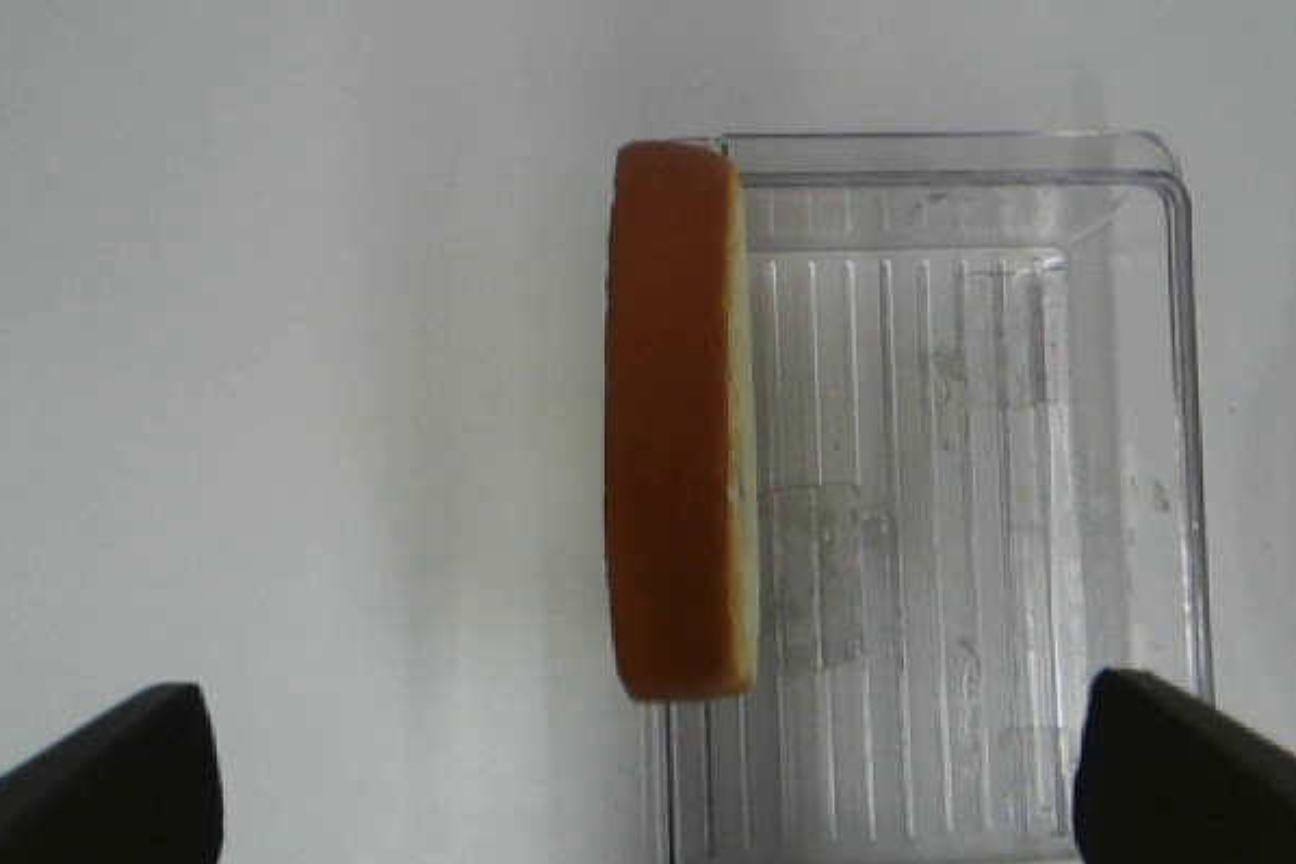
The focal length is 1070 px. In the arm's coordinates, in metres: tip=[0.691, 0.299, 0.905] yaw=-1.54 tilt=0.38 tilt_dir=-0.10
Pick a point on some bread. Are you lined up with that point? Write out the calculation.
Bread: pixel (679, 380)
Where the gripper would land: (624, 674)
Offset right in the image ≈ 0.006 m
Offset up in the image ≈ 0.046 m
Image right, in the arm's axes = (cos(yaw), sin(yaw)) = (cos(-1.54), sin(-1.54)) = (0.031, -1.000)
Image up, in the arm's axes = (-sin(yaw), cos(yaw)) = (1.000, 0.031)
Move = offset right × image right + offset up × image up = 0.006 × (0.031, -1.000) + 0.046 × (1.000, 0.031) = (0.046, -0.005) m
New position = tip + move = (0.691, 0.299) + (0.046, -0.005) = (0.737, 0.294) m
Distance to move = √(0.046² + (-0.005)²) = 0.046 m
Lined up (within 0.02 m)? 0.046 ≥ 0.02, so no
